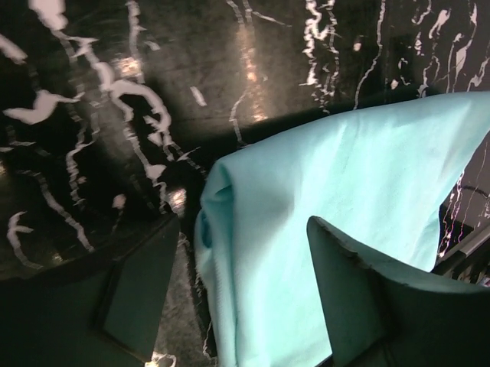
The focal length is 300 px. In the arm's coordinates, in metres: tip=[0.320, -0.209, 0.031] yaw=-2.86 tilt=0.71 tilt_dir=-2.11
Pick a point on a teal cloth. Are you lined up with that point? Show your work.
Teal cloth: at (375, 171)
Going straight down, the gripper lands at: (242, 224)
Error right in the picture ≈ 0.098 m
Error up in the picture ≈ 0.011 m
Picture right, in the arm's axes = (cos(yaw), sin(yaw)) = (cos(-2.86), sin(-2.86)) = (-0.961, -0.278)
Picture up, in the arm's axes = (-sin(yaw), cos(yaw)) = (0.278, -0.961)
Move = error right × picture right + error up × picture up = 0.098 × (-0.961, -0.278) + 0.011 × (0.278, -0.961) = (-0.091, -0.038) m
New position = tip + move = (0.320, -0.209) + (-0.091, -0.038) = (0.229, -0.247) m
Length of the move = √((-0.091)² + (-0.038)²) = 0.099 m
Lined up (within 0.02 m)? 0.099 ≥ 0.02, so no
